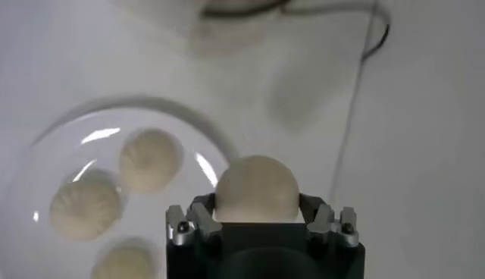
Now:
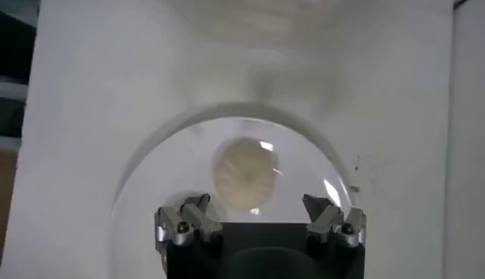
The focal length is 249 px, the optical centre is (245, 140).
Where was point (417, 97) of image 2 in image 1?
[289, 155]
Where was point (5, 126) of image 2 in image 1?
out of view
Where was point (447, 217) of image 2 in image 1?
hidden
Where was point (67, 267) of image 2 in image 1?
out of view
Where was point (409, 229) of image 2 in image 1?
hidden
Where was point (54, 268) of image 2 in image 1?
out of view
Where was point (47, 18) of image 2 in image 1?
out of view
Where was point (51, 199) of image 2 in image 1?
out of view
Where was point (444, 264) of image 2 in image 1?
out of view
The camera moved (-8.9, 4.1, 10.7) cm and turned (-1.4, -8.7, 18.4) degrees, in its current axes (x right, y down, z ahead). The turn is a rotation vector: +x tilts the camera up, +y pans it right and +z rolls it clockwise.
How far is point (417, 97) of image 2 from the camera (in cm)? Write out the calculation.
Match in image 1: (289, 155)
Lens distortion: small
Without the rotation = (289, 155) rotated by (1.4, 8.7, -18.4) degrees = (330, 128)
Shift in x = 330 - 417 = -87 px
Pixels from centre = 330 - 245 = 85 px
Depth = (focal length · move right - pixels from centre · move ahead) / shift = (249 · (-8.9) - 85 · 10.7) / (-87) = (-2216.1 - 909.5) / (-87) = -3125.6 / (-87) = 35.9 cm
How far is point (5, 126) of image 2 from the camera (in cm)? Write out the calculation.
Match in image 1: out of view, so can't triangulate
Depth ≈ 74.1 cm
